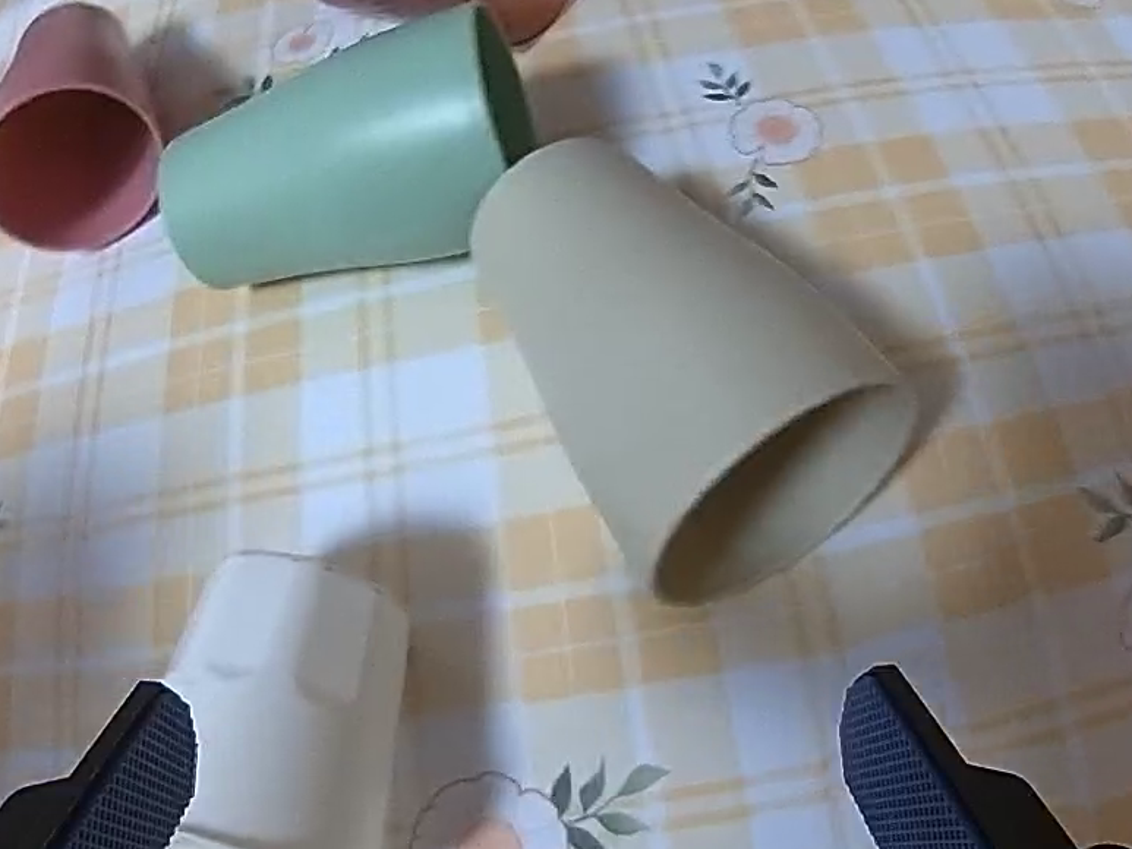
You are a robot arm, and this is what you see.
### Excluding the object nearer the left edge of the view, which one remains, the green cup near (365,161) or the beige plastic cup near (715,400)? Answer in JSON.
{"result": "the beige plastic cup"}

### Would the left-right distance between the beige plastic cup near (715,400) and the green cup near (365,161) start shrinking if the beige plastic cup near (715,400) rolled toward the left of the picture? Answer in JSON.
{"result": "yes"}

